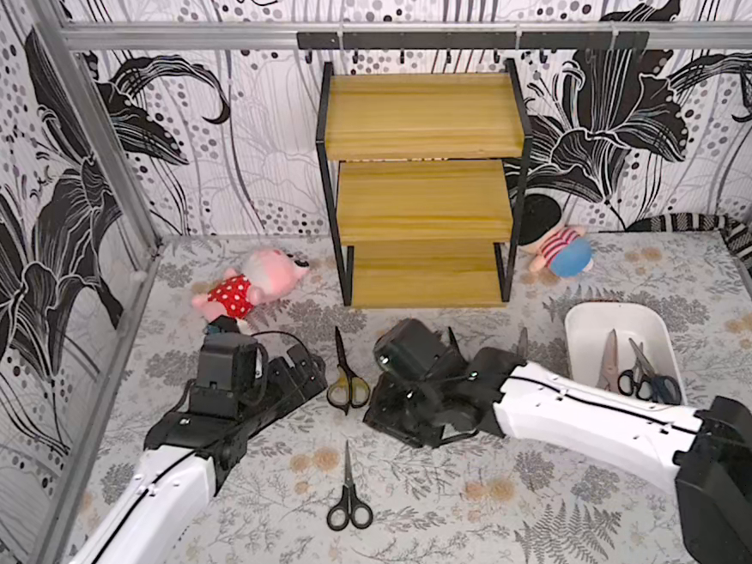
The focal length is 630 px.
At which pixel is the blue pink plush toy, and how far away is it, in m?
(567, 253), 1.138 m
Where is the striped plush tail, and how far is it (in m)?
(736, 232), 1.234 m
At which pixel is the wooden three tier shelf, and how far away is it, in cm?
(422, 169), 113.4 cm
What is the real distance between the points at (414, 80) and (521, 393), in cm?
62.0
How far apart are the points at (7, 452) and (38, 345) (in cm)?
15.5
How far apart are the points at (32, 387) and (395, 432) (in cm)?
55.2
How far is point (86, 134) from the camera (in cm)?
104.4
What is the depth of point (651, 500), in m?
0.899
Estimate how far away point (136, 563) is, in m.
0.473
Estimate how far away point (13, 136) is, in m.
0.860
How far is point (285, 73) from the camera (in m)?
1.009
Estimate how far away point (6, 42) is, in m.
0.846
